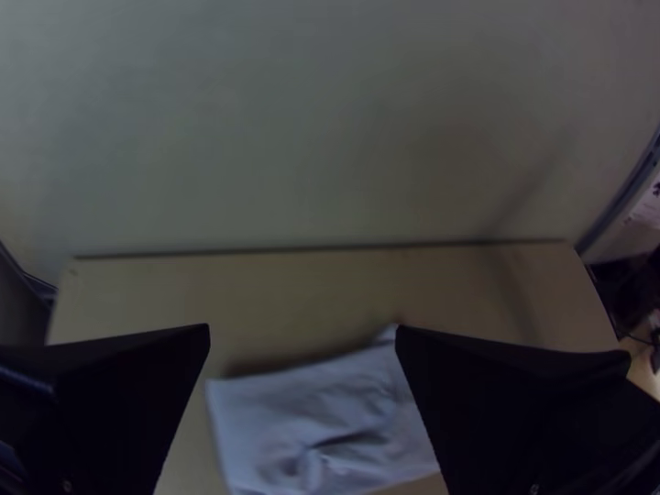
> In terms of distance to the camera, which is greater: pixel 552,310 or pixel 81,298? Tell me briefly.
Out of pixel 552,310 and pixel 81,298, the one further from the camera is pixel 552,310.
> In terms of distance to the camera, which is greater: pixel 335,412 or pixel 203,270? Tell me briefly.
Out of pixel 335,412 and pixel 203,270, the one further from the camera is pixel 203,270.
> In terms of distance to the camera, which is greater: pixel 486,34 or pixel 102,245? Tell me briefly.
Out of pixel 486,34 and pixel 102,245, the one further from the camera is pixel 102,245.
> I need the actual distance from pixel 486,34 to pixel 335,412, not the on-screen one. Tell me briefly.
Taking depth into account, pixel 486,34 and pixel 335,412 are 53 cm apart.
